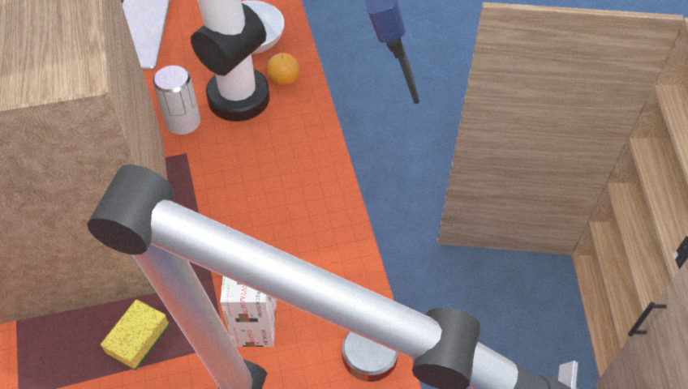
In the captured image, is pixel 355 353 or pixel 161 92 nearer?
pixel 355 353

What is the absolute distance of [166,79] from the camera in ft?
4.293

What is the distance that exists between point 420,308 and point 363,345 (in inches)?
35.38

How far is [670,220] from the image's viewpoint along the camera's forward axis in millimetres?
1533

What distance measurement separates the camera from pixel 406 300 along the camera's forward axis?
6.569ft

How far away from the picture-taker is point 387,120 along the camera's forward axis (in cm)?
237.5

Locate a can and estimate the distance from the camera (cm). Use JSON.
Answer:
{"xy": [367, 358], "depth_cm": 109.8}

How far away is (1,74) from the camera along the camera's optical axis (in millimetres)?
853

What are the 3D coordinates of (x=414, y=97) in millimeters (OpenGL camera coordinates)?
(103, 142, -1093)

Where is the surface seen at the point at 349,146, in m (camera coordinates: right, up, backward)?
(0.016, 0.150, -2.312)

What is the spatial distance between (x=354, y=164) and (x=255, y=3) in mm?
817

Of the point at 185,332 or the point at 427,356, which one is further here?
the point at 185,332

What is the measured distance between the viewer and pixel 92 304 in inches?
46.63

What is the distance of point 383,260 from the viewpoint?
2074 millimetres

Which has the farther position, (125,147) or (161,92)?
(161,92)

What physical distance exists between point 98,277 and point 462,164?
964 mm

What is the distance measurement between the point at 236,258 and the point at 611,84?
3.740ft

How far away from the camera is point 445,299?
6.574 ft
